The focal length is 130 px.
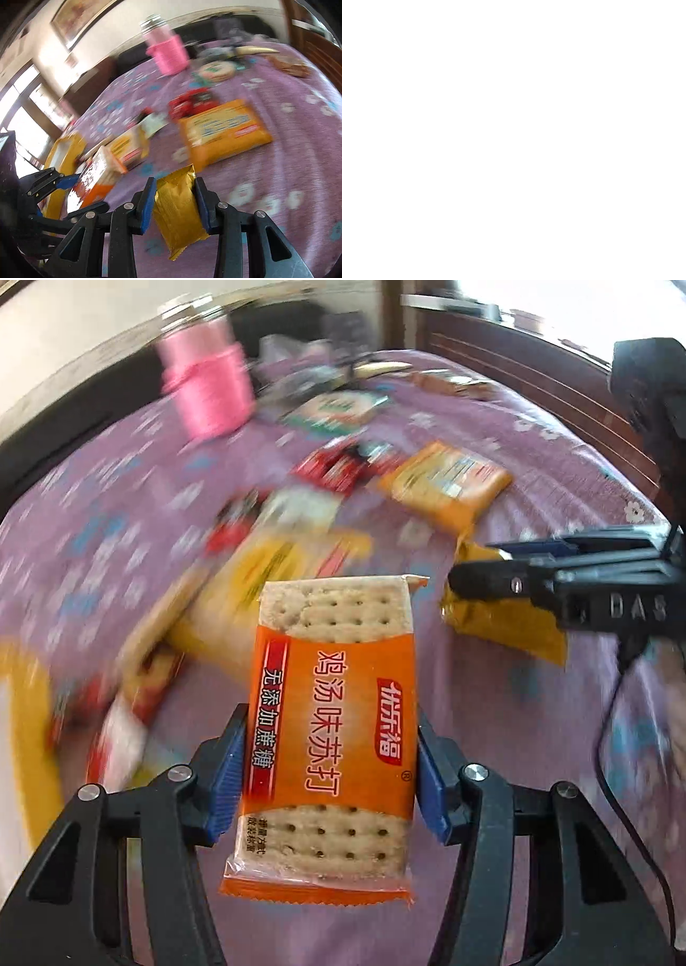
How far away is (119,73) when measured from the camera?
1441 mm

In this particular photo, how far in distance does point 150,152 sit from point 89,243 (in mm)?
155

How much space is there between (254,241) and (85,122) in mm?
521

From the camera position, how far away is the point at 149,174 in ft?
0.56

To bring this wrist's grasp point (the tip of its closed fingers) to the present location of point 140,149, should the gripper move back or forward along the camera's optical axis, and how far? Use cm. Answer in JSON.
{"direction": "forward", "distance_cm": 4.9}

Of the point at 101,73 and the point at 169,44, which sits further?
the point at 101,73

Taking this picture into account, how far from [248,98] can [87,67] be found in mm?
2584

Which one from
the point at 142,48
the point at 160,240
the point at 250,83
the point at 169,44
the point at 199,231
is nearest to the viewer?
the point at 199,231

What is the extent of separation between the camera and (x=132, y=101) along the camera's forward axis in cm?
30.6

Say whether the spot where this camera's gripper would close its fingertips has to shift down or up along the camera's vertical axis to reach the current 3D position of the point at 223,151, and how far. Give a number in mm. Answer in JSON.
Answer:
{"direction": "up", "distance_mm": 32}

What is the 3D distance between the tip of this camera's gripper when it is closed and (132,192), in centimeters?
7.1

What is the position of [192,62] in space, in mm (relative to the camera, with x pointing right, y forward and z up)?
(53, 324, 247)

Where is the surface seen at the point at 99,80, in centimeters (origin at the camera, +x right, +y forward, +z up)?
(-93.7, 130.2, 83.8)

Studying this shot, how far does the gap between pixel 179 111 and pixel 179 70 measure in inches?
7.27

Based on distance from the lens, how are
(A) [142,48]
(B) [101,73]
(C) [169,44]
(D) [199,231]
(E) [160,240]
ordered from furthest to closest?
1. (B) [101,73]
2. (A) [142,48]
3. (C) [169,44]
4. (E) [160,240]
5. (D) [199,231]

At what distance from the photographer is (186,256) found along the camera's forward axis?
0.09 meters

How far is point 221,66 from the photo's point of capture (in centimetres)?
23.2

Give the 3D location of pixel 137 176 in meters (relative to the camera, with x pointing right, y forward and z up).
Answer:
(-0.051, 0.175, -0.041)

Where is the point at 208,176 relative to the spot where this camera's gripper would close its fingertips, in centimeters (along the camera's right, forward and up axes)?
(3.5, 0.7, 0.5)

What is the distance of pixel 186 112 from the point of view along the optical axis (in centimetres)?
20.1

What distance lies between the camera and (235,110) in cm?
14.7

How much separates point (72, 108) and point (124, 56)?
2.882ft

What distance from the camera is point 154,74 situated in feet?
1.30

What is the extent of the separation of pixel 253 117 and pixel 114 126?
0.28 meters

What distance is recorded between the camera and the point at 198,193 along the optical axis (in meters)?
0.09

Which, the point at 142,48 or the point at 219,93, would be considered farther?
the point at 142,48

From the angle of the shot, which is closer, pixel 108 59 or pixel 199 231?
pixel 199 231
